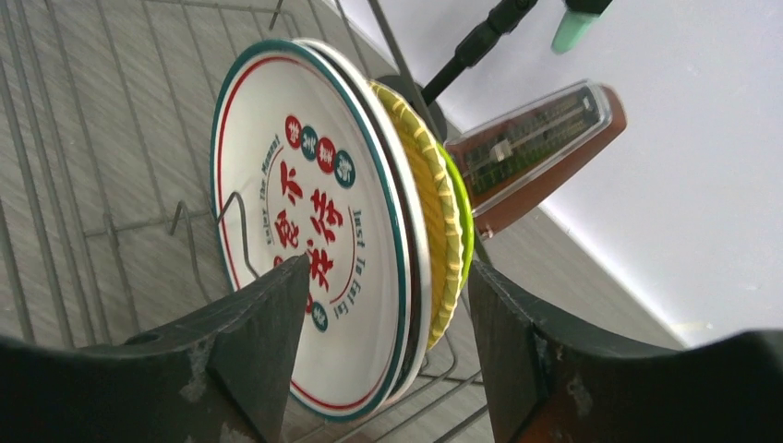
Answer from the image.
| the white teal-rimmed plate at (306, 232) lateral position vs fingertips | 4.6 centimeters to the left |
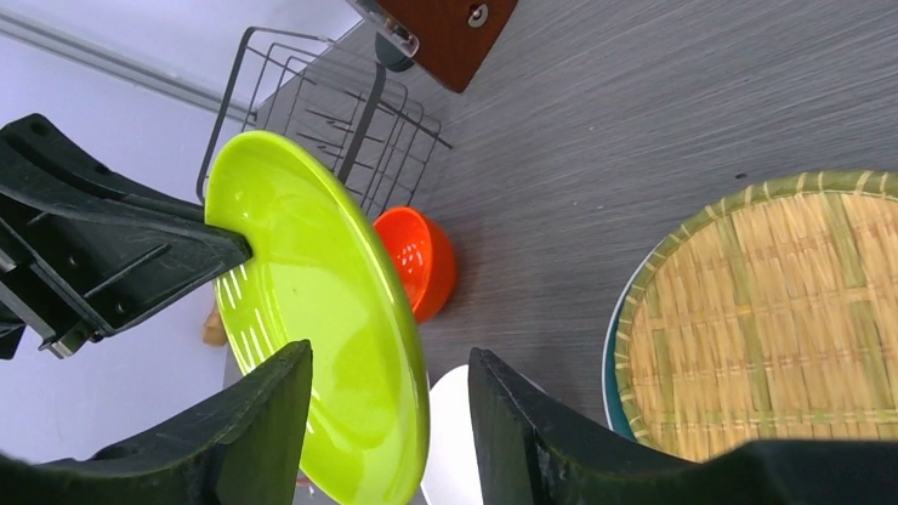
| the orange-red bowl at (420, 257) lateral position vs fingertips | 2.3 centimeters to the right |
